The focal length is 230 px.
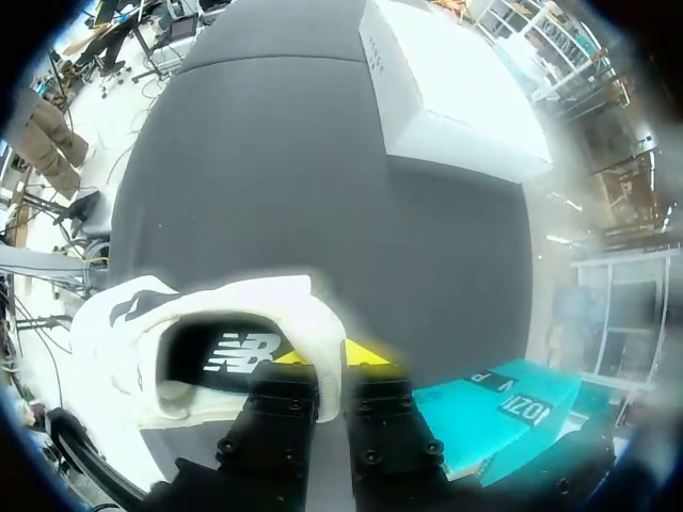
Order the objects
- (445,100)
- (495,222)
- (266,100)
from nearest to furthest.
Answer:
(445,100) < (266,100) < (495,222)

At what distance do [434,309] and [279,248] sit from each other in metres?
0.204

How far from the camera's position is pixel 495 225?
0.944 feet

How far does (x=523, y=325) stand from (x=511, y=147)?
0.303m

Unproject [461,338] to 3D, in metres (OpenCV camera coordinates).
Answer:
(0.178, 0.112, 0.266)

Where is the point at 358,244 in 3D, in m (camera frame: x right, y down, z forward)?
(0.026, -0.016, 0.253)

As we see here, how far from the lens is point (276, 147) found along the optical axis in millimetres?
249

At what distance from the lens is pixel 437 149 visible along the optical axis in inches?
9.69

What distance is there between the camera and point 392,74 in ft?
0.698

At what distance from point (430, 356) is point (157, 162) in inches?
18.24

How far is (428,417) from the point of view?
0.181 metres

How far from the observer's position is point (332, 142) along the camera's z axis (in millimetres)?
259

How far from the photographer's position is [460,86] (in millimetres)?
187

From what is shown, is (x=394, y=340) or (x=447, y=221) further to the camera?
(x=447, y=221)

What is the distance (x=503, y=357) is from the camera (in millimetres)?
277

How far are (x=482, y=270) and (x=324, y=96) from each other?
341 mm

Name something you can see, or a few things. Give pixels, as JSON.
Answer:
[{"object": "collar", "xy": [321, 321]}]

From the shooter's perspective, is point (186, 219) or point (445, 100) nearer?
point (445, 100)
